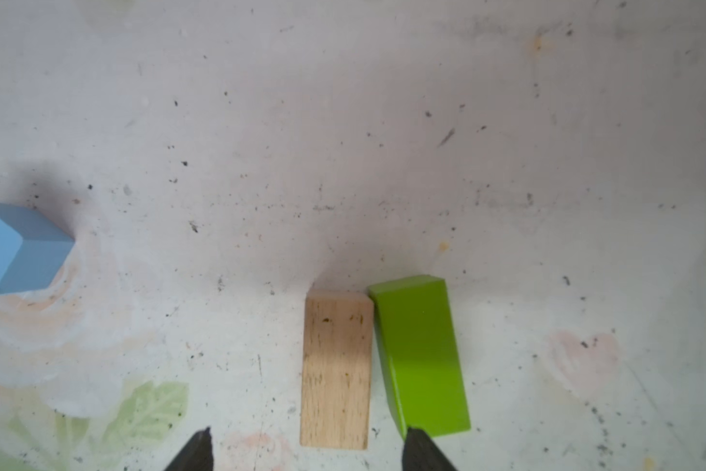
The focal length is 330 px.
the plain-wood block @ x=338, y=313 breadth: 0.03 metres
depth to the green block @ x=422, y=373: 0.14 metres
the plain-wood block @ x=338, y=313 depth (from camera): 0.14 metres
